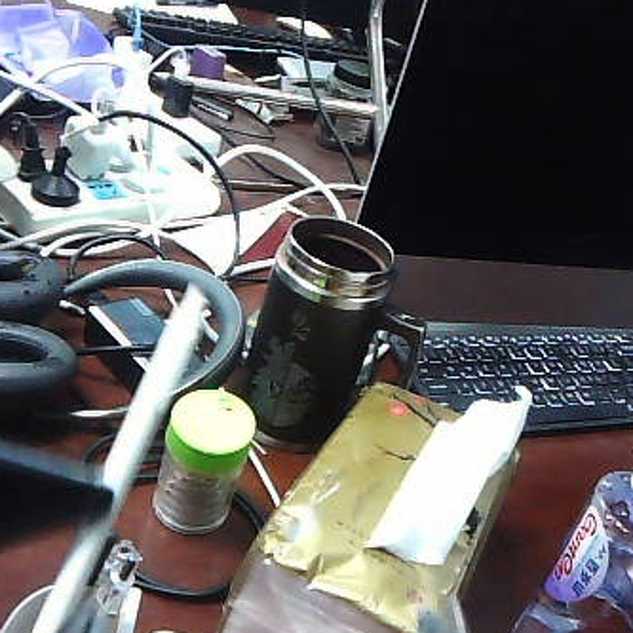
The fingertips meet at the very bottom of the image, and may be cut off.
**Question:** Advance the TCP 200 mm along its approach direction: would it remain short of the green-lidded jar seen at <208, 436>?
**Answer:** Yes

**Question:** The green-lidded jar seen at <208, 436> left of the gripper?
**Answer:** Yes

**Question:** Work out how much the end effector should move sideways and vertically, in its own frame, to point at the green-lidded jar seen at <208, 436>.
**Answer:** 72 mm to the left / 252 mm down

